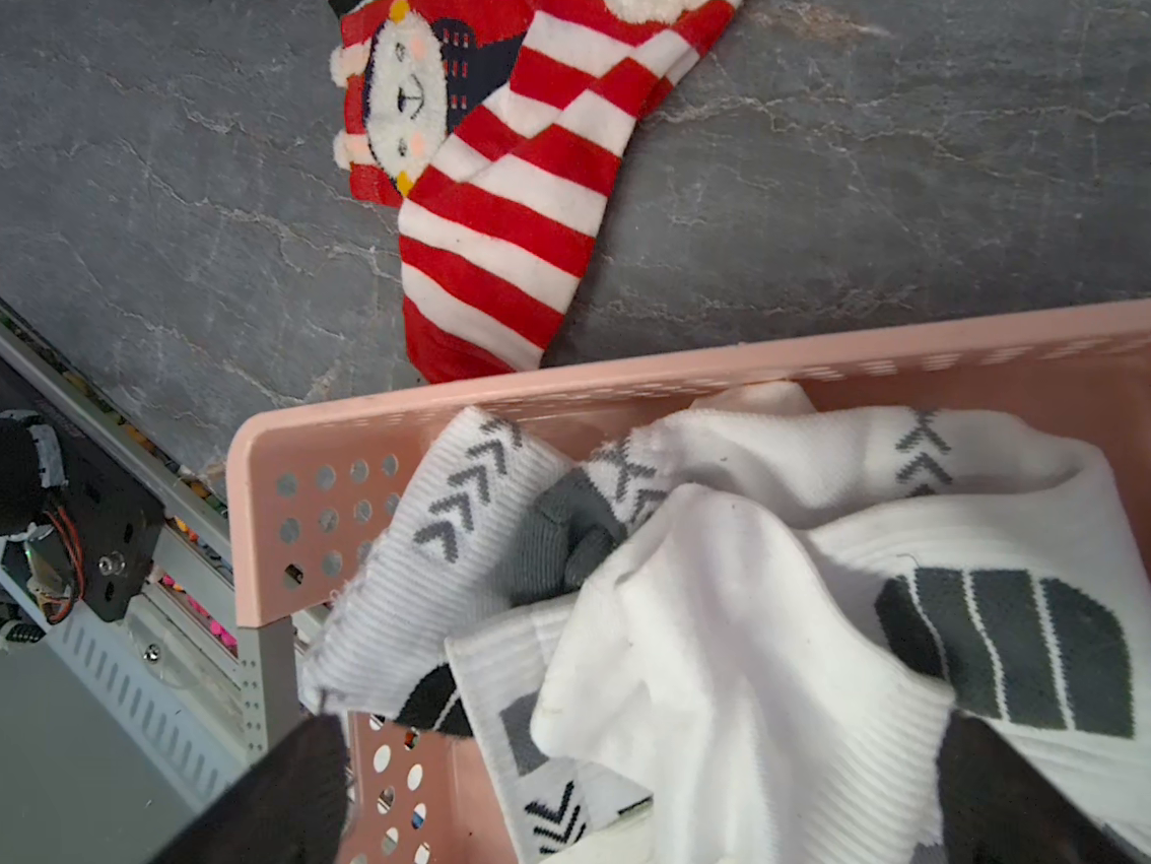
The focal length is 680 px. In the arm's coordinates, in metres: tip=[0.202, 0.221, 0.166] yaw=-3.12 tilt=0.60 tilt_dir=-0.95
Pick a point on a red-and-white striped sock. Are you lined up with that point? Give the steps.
Red-and-white striped sock: at (561, 129)
Where the gripper would land if lowered straight down: (761, 589)
Offset right in the image ≈ -0.082 m
Offset up in the image ≈ 0.139 m
Image right, in the arm's axes = (cos(yaw), sin(yaw)) = (cos(-3.12), sin(-3.12)) = (-1.000, -0.022)
Image up, in the arm's axes = (-sin(yaw), cos(yaw)) = (0.022, -1.000)
Move = offset right × image right + offset up × image up = -0.082 × (-1.000, -0.022) + 0.139 × (0.022, -1.000) = (0.085, -0.137) m
New position = tip + move = (0.202, 0.221) + (0.085, -0.137) = (0.287, 0.084) m
Distance to move = √(0.085² + (-0.137)²) = 0.161 m
Lined up (within 0.02 m)? 0.161 ≥ 0.02, so no
